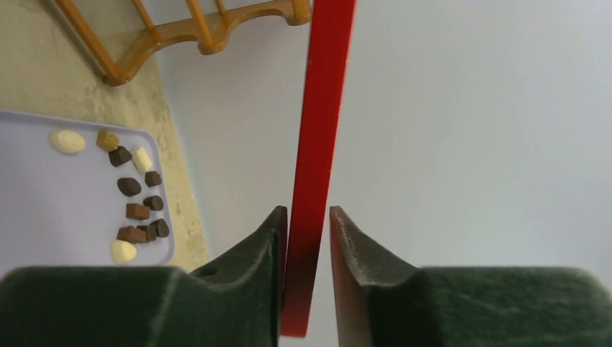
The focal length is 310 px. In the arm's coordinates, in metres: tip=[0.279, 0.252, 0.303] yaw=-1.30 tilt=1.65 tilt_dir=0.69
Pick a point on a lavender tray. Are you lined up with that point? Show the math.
Lavender tray: pixel (62, 199)
Going straight down, the gripper lands: left of the image
Error right in the image ≈ 0.041 m
Error up in the image ≈ 0.173 m
Image right, in the arm's axes = (cos(yaw), sin(yaw)) = (cos(-1.30), sin(-1.30)) = (0.267, -0.964)
Image up, in the arm's axes = (-sin(yaw), cos(yaw)) = (0.964, 0.267)
Move = error right × image right + error up × image up = 0.041 × (0.267, -0.964) + 0.173 × (0.964, 0.267) = (0.178, 0.007) m
Target = tip + move = (0.279, 0.252) + (0.178, 0.007) = (0.457, 0.259) m
Distance to move = √(0.178² + 0.007²) = 0.178 m
Lined up (within 0.02 m)? 0.178 ≥ 0.02, so no
